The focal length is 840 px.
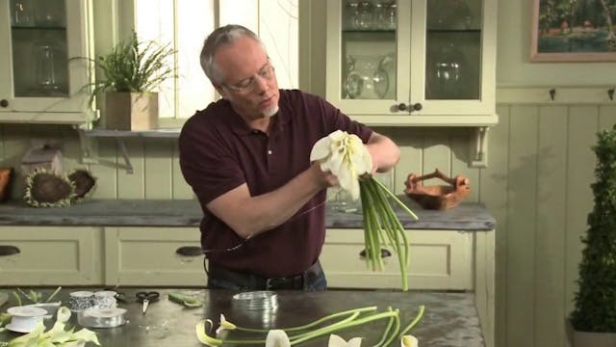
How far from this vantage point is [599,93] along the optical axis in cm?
371

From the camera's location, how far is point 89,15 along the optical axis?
3670mm

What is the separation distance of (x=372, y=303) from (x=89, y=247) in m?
1.75

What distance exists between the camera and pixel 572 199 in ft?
12.5

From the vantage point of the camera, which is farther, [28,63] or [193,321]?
[28,63]

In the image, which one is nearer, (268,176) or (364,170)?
(364,170)

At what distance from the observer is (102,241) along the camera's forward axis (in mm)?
3439

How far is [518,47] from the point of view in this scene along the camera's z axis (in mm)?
3736

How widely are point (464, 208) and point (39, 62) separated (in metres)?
1.95

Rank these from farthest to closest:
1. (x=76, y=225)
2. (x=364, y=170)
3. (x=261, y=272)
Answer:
1. (x=76, y=225)
2. (x=261, y=272)
3. (x=364, y=170)

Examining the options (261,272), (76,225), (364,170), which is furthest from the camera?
(76,225)

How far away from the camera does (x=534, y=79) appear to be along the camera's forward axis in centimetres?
373

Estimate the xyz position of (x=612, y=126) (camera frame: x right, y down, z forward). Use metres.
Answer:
(1.33, -0.20, 3.70)

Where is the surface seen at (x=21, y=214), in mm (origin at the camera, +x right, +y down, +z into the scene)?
(-1178, 168, 3477)

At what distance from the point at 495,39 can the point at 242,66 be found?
1.60 m

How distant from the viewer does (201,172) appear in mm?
2258

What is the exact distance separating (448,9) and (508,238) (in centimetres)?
107

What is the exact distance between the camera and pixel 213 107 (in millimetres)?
2408

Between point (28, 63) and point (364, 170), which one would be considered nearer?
point (364, 170)

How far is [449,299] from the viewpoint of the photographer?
6.90 ft

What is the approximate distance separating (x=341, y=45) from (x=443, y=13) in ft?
1.48

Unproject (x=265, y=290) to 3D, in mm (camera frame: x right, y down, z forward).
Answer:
(-115, 314, 2268)

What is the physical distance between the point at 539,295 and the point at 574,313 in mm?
411
